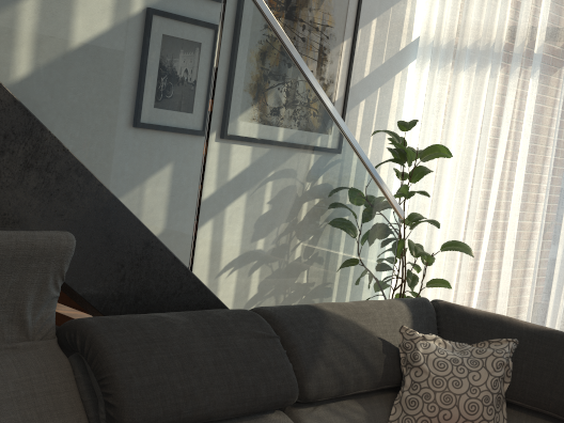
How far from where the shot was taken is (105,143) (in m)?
2.59

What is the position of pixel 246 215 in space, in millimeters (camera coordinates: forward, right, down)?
(3023, -113, 13)

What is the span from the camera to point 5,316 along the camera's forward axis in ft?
7.47

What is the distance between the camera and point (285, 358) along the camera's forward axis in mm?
2701

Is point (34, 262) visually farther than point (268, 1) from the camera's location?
No

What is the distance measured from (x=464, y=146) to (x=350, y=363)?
8.11 feet

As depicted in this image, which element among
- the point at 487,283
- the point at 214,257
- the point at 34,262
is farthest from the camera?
the point at 487,283

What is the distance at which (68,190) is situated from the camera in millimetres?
2479

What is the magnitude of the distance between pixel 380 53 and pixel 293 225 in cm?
230

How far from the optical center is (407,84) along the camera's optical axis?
5460mm

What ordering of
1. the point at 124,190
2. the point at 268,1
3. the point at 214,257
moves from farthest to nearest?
the point at 268,1
the point at 214,257
the point at 124,190

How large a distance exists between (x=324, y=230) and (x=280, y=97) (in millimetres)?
524

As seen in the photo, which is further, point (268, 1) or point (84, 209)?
point (268, 1)

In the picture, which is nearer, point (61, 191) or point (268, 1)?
point (61, 191)

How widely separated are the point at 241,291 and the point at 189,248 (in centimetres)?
28

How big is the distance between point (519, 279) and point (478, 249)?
1.03ft

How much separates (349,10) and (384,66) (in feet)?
1.46

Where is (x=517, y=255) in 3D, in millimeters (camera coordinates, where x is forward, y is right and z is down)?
(4915, 1237, 232)

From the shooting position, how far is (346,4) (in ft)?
16.2

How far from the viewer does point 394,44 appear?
5312mm

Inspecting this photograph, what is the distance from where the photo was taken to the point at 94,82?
254 cm

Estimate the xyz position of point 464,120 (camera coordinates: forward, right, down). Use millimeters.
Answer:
(5128, 989, -495)

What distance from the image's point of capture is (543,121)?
191 inches
